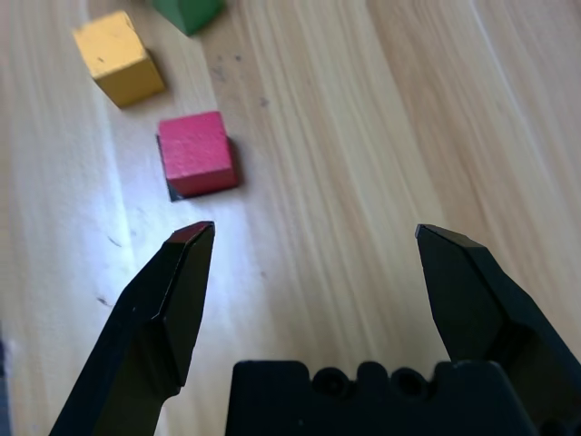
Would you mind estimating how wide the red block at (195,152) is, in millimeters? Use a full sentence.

A gripper closing on the red block at (195,152) needs an opening of about 43 millimeters.

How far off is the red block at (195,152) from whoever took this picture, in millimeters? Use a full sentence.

The distance from the camera to the red block at (195,152) is 219 millimeters.

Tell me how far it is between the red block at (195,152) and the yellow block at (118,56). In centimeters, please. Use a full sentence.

In the real scene, the red block at (195,152) and the yellow block at (118,56) are separated by 8.6 centimeters, point to point.

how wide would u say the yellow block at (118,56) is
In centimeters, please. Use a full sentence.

A gripper closing on the yellow block at (118,56) needs an opening of about 3.8 centimeters.

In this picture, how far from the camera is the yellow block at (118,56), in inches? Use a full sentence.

The estimated depth of the yellow block at (118,56) from the camera is 9.1 inches.

